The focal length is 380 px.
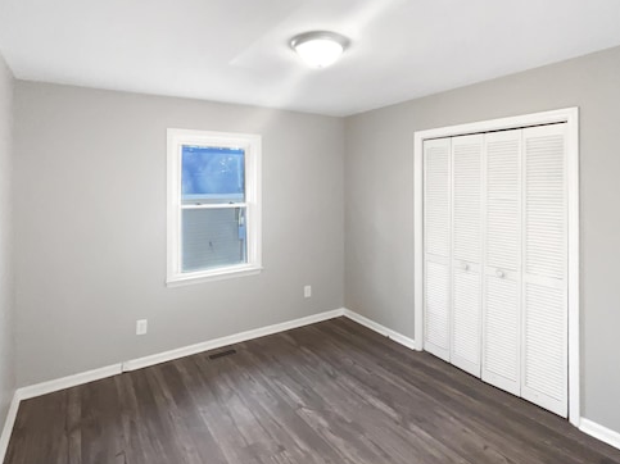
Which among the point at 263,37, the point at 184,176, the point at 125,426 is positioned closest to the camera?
the point at 263,37

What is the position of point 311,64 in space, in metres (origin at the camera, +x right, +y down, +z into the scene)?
(0.01, -1.06, 2.39)

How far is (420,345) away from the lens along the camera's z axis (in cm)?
367

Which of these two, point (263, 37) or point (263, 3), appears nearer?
point (263, 3)

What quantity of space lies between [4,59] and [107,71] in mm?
568

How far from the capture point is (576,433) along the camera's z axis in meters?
2.39

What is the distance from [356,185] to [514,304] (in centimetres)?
214

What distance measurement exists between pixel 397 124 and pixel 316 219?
138cm

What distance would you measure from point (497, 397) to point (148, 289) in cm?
304

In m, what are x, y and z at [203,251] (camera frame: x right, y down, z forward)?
(-1.07, 0.20, 3.85)

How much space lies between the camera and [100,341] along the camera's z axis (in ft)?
10.7

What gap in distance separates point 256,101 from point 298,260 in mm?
1752

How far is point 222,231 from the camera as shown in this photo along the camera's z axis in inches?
155

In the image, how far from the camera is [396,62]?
2534mm

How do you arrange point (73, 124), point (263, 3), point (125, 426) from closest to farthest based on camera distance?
point (263, 3)
point (125, 426)
point (73, 124)

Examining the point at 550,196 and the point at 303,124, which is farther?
the point at 303,124

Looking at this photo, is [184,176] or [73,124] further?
[184,176]

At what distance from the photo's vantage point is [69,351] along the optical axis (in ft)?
10.3

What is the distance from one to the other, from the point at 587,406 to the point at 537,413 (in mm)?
325

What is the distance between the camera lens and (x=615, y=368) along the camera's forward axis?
2281mm

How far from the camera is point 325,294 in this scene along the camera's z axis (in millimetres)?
4532

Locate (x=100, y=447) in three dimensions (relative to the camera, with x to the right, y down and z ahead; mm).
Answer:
(-1287, 1333, 2370)

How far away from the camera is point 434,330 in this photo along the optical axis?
11.6ft
